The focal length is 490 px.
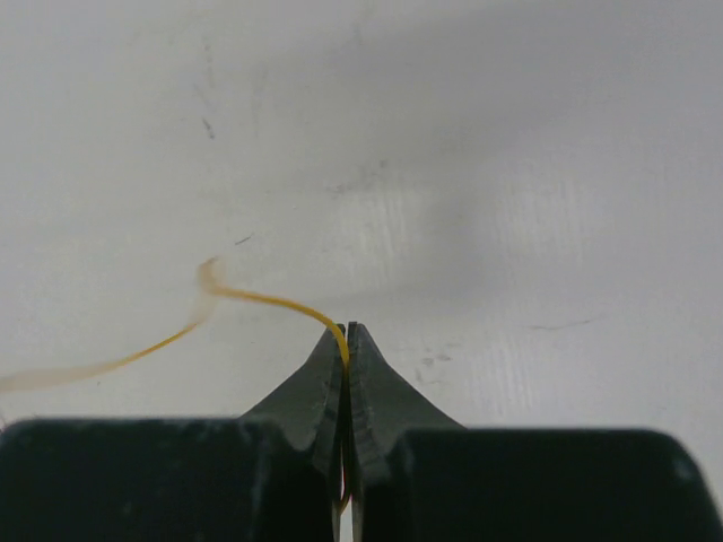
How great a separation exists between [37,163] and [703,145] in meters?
0.39

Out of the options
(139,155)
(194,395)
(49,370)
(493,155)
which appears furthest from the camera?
(49,370)

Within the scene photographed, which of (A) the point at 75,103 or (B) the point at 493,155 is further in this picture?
(A) the point at 75,103

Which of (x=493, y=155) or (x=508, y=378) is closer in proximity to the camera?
(x=493, y=155)

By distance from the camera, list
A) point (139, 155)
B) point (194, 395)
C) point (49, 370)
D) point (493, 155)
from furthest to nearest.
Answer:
point (49, 370)
point (194, 395)
point (139, 155)
point (493, 155)

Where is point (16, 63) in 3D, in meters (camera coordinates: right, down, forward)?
(-0.221, -0.133, 0.306)

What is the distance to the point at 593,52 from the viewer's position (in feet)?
0.79

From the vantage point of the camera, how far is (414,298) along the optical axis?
0.28m

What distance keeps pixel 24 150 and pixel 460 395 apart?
0.33 meters

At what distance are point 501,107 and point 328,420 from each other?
220 millimetres

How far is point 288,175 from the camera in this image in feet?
0.93

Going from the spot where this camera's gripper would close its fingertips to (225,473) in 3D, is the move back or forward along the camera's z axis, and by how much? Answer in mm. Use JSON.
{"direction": "back", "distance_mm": 119}

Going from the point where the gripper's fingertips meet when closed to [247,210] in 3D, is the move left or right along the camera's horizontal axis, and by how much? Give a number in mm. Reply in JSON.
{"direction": "left", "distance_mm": 64}

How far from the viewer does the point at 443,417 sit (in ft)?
0.27

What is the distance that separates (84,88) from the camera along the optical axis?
300mm

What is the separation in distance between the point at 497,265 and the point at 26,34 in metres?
0.32

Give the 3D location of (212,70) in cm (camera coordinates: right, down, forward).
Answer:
(-8.6, -11.6, 28.1)

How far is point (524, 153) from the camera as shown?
25.5 centimetres

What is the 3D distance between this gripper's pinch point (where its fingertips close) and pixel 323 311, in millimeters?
150

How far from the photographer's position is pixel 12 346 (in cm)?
35.6

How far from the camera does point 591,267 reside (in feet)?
0.86

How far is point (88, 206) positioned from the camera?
317mm

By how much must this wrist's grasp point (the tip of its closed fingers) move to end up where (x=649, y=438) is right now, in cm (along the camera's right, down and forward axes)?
(2.4, -0.8, -11.6)

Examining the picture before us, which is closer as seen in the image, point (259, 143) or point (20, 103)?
point (259, 143)

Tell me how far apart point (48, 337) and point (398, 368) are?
25.6 cm

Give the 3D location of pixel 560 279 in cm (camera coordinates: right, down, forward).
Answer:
(10.8, 0.5, 26.5)

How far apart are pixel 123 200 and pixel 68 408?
0.17m
